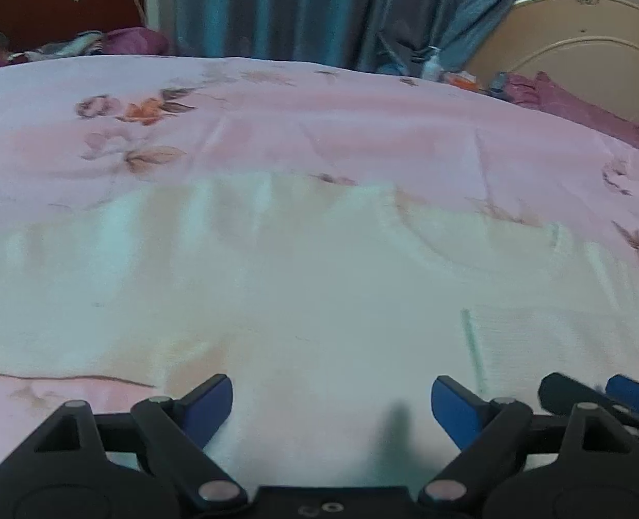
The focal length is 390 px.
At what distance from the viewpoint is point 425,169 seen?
318 millimetres

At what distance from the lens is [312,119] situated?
338 millimetres

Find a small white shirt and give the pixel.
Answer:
(292, 291)

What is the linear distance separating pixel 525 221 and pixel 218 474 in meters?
0.315

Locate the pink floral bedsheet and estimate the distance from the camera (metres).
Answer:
(343, 116), 0.349 metres

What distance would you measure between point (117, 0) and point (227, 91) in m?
1.385

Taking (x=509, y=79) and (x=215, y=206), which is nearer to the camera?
(x=215, y=206)

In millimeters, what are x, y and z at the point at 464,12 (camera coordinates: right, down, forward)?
(534, -957, 1170)

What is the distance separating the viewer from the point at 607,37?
1.106 meters

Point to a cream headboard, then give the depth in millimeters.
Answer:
(601, 59), 1192 millimeters

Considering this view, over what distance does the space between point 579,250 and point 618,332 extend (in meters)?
0.080

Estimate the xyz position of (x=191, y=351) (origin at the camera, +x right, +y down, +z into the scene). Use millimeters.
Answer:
(-65, 45, 184)

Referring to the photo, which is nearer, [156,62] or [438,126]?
[438,126]

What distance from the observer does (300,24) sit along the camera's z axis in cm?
127.1

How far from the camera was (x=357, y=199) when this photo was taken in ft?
0.906

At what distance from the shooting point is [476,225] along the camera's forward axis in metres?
0.278

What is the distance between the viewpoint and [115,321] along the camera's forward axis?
19.0cm

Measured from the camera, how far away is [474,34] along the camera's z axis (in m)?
1.207

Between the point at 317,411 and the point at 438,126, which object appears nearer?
the point at 317,411

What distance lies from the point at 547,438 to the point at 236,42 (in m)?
1.551
